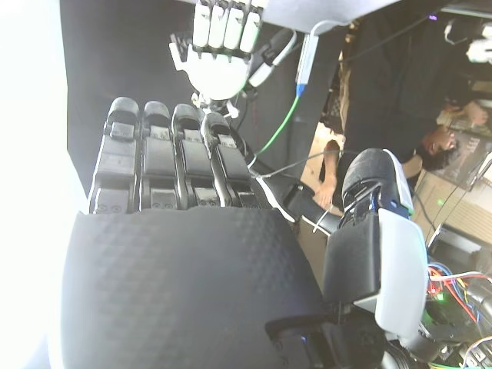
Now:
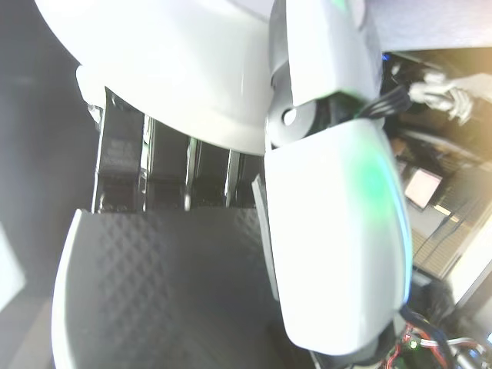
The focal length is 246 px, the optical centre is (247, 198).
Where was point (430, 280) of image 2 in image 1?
[480, 247]
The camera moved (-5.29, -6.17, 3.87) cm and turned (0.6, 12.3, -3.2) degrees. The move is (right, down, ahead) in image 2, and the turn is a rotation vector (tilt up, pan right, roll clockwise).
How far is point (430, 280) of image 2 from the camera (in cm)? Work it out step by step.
Same point in image 1: (480, 247)
Lens distortion: too large to triangulate
Estimated depth ≈ 55.4 cm
